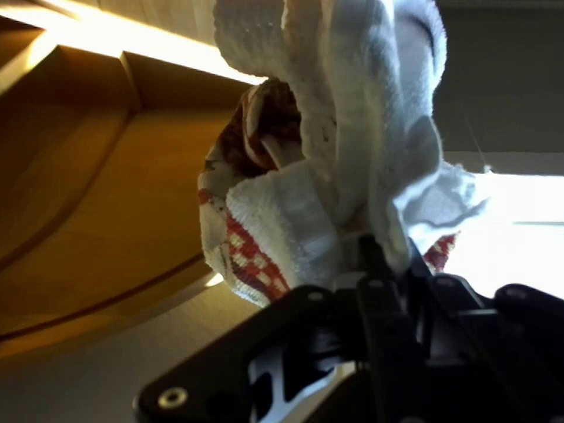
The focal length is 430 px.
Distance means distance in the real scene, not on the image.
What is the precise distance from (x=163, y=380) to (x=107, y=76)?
0.582 metres

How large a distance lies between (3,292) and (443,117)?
2.090ft

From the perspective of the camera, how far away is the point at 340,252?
6.28 inches

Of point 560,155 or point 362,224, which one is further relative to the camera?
point 560,155

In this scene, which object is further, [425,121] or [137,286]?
[137,286]

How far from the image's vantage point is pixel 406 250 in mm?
146

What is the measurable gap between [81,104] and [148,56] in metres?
0.139

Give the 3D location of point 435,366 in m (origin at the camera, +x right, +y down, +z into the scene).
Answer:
(0.034, 0.034, 0.093)

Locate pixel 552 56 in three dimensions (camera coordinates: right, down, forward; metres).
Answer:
(0.547, -0.315, 0.839)

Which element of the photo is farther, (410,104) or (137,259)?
(137,259)

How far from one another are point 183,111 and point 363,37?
51.2cm

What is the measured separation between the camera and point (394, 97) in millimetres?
141

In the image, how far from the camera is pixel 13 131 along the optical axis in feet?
1.993

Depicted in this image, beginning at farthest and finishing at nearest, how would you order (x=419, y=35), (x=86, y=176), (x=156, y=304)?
(x=86, y=176) → (x=156, y=304) → (x=419, y=35)

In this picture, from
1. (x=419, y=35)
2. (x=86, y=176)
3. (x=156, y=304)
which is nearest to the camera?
(x=419, y=35)

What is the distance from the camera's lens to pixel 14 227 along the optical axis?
0.490m

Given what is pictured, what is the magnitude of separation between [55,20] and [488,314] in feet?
1.986

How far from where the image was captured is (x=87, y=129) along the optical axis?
605 mm

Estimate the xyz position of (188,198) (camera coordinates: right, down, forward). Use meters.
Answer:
(-0.106, -0.015, 0.503)

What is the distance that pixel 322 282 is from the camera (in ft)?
0.520

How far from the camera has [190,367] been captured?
0.094 metres

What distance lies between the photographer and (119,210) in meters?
0.501

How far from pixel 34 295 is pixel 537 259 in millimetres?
650
